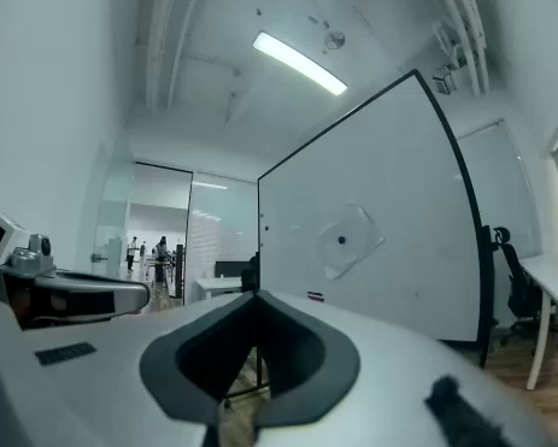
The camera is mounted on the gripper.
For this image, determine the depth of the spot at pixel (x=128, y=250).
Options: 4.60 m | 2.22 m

2.22 m

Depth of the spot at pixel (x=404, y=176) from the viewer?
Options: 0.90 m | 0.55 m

0.55 m

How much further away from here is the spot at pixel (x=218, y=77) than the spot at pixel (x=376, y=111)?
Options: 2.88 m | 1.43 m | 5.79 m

1.43 m

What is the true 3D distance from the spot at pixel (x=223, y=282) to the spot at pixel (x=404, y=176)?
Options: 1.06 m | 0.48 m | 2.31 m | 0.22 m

2.31 m

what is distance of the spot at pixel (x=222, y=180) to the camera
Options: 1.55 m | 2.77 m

2.77 m

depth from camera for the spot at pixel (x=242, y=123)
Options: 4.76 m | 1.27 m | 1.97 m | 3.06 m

3.06 m

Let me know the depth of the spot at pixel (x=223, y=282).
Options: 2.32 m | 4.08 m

2.32 m

